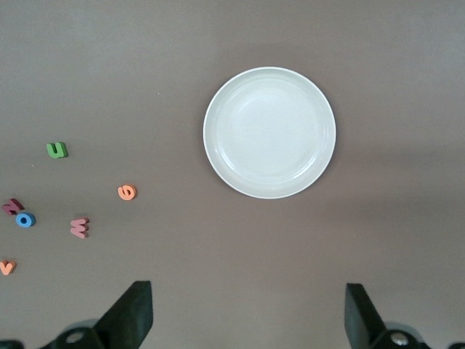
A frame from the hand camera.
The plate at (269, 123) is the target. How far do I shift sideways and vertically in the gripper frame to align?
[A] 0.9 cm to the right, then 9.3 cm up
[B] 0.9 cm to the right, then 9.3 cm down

A

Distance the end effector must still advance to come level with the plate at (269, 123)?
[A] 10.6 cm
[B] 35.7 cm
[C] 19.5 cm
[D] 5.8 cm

B

